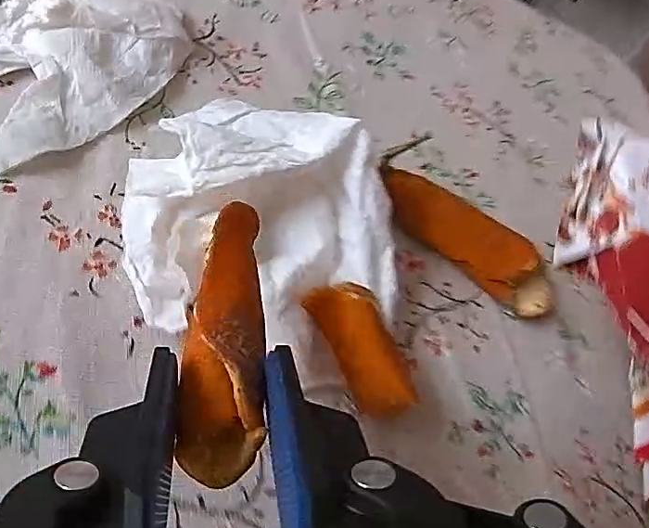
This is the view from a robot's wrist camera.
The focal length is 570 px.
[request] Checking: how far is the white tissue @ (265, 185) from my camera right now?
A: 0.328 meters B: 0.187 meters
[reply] B
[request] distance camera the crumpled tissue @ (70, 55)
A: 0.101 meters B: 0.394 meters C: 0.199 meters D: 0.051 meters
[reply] C
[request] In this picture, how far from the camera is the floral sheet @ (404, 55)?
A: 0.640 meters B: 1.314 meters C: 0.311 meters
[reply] C
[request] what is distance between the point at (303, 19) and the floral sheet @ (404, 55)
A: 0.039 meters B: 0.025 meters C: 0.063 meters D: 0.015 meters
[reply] C
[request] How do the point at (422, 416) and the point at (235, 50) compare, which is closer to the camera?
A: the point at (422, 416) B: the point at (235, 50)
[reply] A
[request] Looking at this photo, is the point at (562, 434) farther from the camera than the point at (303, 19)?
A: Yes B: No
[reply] B
